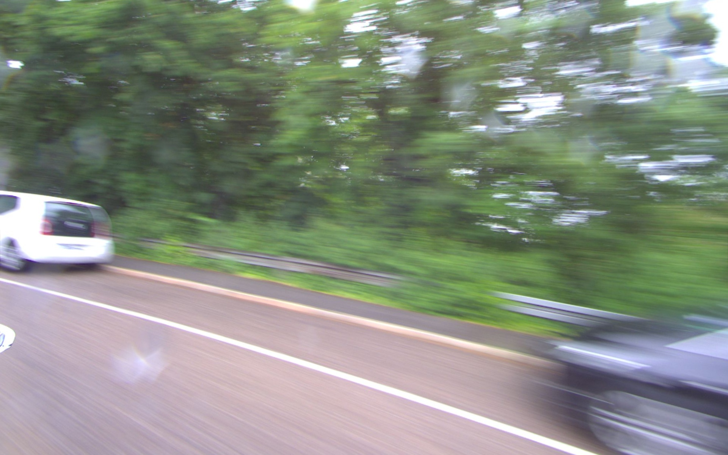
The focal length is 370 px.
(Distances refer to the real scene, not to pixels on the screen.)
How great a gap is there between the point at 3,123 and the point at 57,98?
2672 mm

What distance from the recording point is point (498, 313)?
6.62 metres

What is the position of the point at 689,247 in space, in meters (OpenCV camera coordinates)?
(5.60, 0.16, 6.48)

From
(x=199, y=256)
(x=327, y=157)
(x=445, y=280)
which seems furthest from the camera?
(x=327, y=157)

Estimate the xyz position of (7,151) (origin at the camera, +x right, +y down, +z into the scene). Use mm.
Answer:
(-13317, -3069, 13917)

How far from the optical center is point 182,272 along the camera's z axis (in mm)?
8652

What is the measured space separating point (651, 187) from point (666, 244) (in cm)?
117

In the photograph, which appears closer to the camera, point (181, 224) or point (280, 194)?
point (181, 224)

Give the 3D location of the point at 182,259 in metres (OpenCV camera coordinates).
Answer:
(-4.89, 0.57, 9.97)

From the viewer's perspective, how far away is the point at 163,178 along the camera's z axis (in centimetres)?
1171

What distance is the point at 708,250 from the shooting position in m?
5.61

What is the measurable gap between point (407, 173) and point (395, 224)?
1.46m

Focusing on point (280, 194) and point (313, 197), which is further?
point (280, 194)

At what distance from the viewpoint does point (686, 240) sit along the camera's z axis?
21.6 ft

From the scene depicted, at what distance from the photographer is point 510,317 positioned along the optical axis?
6.49 meters

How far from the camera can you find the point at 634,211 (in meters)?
7.86

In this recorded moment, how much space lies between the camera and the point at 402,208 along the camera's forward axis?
11.0 metres

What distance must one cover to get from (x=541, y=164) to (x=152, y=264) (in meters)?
9.17

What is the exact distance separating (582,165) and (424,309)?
12.6 feet

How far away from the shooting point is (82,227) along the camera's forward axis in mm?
7594

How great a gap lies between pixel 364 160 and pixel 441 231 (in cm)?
302

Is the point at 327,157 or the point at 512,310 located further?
the point at 327,157

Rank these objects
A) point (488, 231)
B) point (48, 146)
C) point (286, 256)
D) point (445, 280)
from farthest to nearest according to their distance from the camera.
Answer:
point (48, 146) > point (286, 256) > point (488, 231) > point (445, 280)
